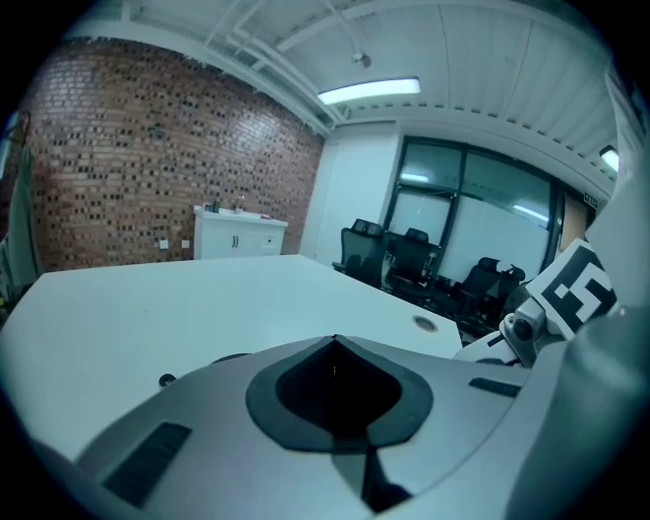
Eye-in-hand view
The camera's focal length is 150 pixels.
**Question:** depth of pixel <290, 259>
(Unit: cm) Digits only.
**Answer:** 53.7

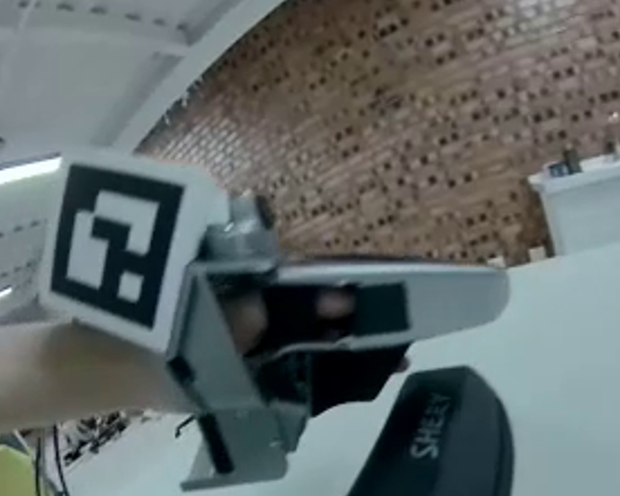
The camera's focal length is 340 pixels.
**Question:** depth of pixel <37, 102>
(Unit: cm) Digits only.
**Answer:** 217.8

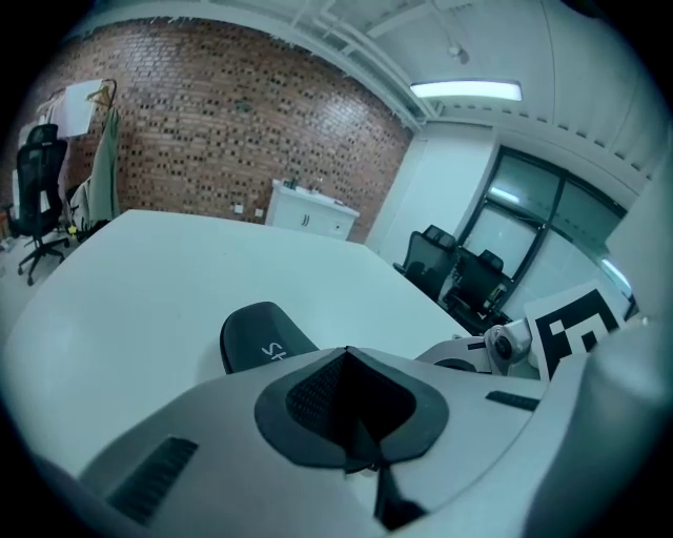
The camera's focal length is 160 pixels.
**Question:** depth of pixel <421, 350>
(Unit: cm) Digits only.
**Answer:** 23.9

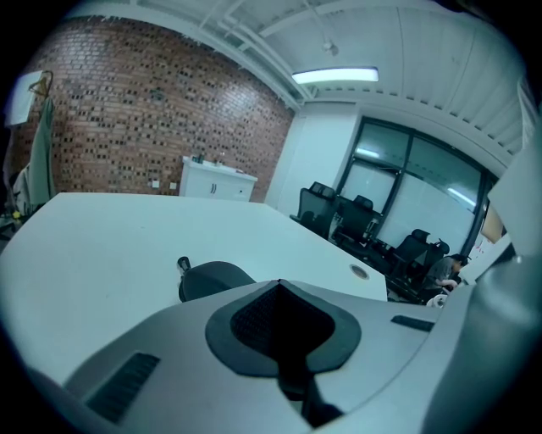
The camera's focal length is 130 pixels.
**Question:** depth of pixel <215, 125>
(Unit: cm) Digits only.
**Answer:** 148.8

